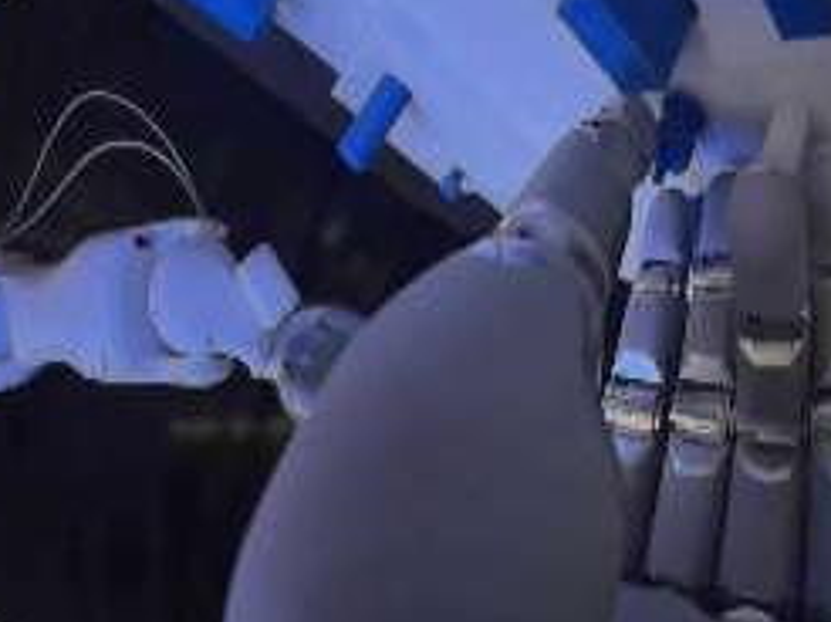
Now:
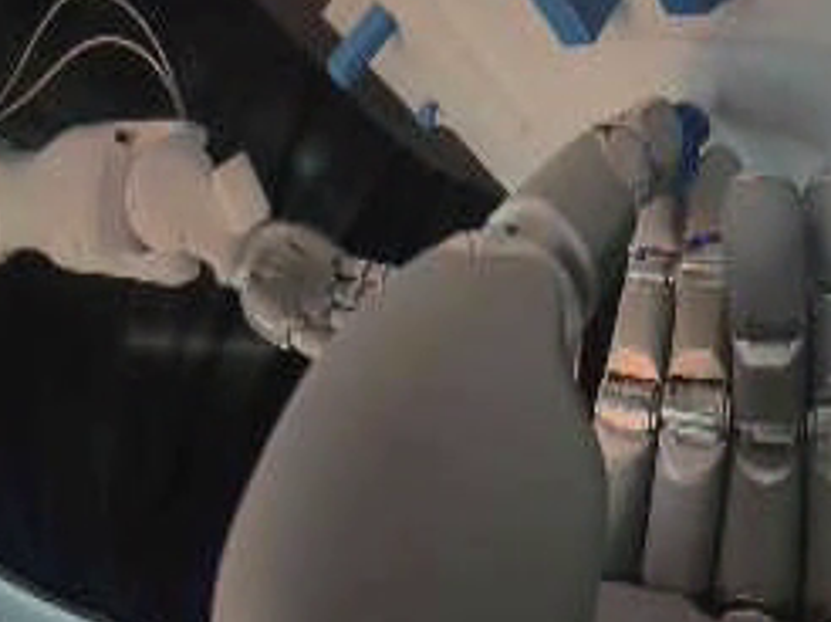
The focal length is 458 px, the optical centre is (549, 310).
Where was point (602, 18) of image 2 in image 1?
[674, 52]
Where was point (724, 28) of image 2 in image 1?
[830, 46]
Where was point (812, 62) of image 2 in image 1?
out of view
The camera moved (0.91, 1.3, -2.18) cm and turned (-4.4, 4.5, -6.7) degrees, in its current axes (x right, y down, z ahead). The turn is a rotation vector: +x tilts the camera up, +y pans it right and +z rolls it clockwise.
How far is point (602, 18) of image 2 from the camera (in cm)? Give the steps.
In image 1: (674, 52)
Lens distortion: too large to triangulate
Depth by eye ~ 9.4 cm
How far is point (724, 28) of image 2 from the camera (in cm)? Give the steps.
In image 1: (830, 46)
Lens distortion: too large to triangulate
Depth by eye ~ 8.6 cm
